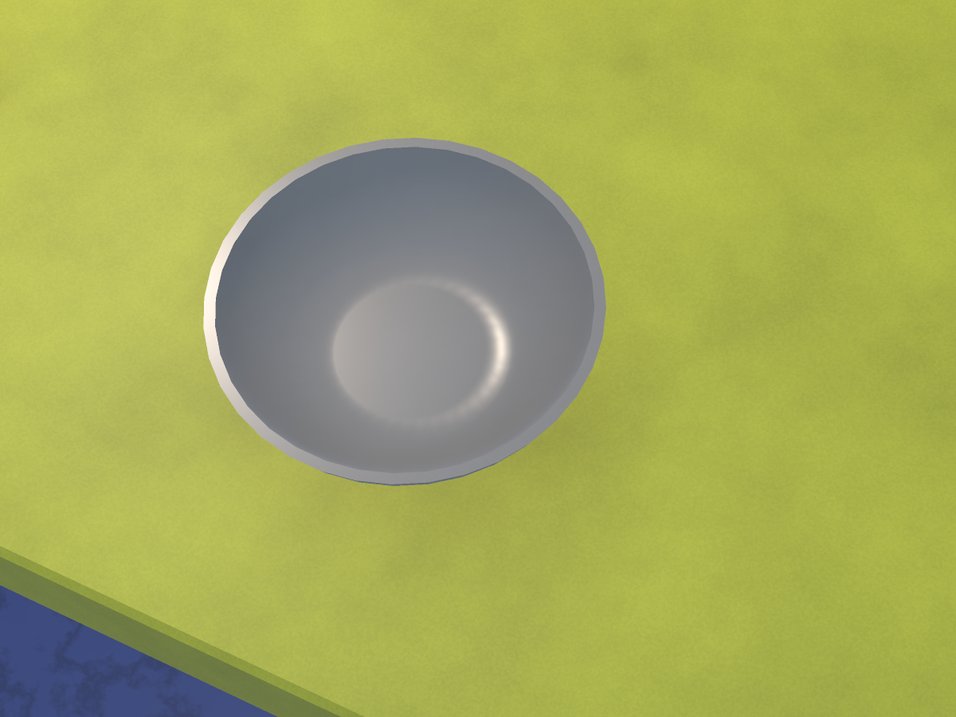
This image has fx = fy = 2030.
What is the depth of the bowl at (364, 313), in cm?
52.0
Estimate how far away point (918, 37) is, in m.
0.594
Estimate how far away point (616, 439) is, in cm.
53.2
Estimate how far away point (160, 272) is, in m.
0.561
